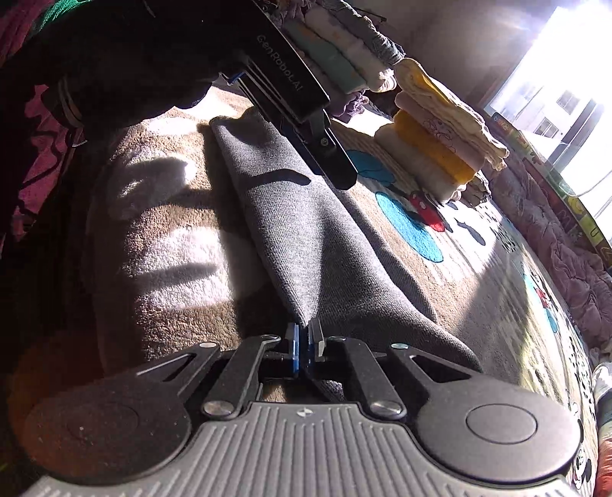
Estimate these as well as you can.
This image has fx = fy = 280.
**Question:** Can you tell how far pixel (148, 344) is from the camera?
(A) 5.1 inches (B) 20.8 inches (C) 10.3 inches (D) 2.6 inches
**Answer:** A

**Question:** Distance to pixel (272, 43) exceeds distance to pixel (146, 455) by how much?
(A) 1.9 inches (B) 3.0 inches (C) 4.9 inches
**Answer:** B

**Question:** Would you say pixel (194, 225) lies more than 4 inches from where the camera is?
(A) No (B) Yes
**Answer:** B

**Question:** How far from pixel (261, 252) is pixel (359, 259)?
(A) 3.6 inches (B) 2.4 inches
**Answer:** B

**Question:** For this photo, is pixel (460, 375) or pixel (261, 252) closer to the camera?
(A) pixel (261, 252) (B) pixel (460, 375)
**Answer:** B

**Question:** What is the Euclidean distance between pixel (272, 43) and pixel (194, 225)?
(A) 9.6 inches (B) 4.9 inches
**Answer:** B

